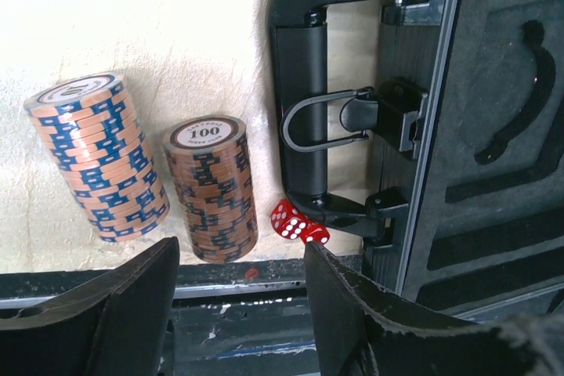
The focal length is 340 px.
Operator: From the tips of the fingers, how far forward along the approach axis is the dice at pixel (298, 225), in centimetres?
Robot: 4 cm
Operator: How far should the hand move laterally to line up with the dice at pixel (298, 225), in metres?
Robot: 0.03 m to the right
